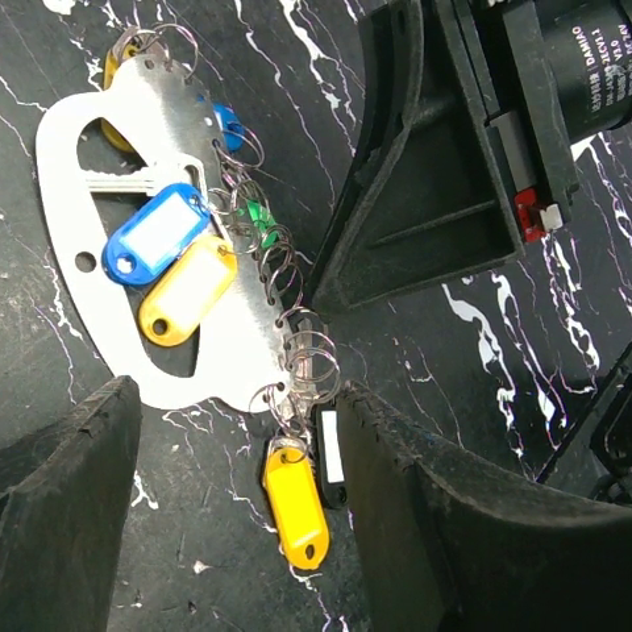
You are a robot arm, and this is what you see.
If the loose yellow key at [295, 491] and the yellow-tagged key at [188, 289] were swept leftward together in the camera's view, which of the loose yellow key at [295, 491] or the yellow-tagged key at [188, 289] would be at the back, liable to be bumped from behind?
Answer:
the loose yellow key
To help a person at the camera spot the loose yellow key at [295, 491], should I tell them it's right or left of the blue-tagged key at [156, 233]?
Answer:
right
